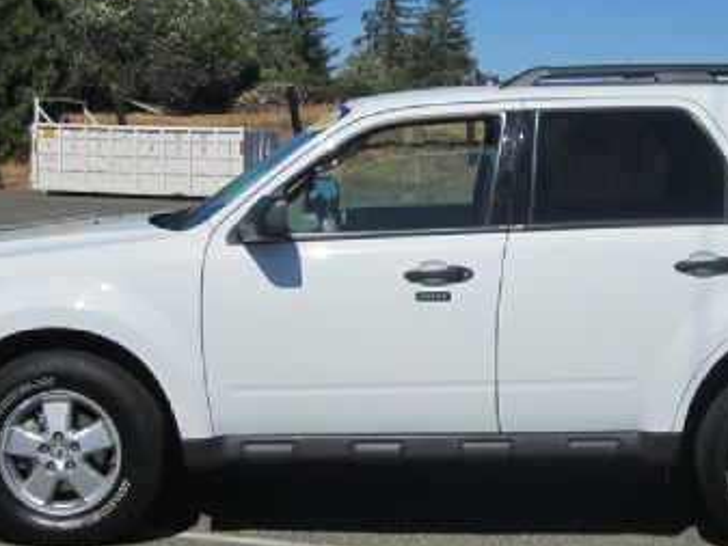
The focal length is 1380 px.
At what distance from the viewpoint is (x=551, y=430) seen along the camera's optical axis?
17.7 feet

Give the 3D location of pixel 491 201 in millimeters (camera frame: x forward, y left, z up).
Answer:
(5486, -509, 285)

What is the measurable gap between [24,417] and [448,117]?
6.76ft

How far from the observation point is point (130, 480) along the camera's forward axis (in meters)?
5.49

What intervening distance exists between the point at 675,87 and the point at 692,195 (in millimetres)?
476

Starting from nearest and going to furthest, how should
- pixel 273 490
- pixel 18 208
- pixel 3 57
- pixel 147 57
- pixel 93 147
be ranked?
pixel 273 490 < pixel 18 208 < pixel 93 147 < pixel 3 57 < pixel 147 57

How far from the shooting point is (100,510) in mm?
5526

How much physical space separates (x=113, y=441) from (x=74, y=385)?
268mm

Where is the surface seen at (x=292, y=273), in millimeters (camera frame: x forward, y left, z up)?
(5398, 275, 0)

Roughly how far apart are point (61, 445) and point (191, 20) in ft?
205

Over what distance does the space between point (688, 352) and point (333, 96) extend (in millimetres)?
67497

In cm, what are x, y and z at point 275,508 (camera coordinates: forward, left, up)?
(627, 40, -106)

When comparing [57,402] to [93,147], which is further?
[93,147]

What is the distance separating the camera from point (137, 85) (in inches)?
2622

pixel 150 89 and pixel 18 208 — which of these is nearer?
pixel 18 208

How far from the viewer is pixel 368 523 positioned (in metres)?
5.99

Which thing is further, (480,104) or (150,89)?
(150,89)

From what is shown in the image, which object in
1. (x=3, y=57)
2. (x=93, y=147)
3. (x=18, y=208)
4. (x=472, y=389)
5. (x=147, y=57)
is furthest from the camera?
(x=147, y=57)

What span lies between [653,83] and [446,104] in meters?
0.89

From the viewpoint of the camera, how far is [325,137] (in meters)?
5.59

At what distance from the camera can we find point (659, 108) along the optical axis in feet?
18.2

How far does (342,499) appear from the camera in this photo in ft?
21.0

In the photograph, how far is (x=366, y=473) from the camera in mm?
6910
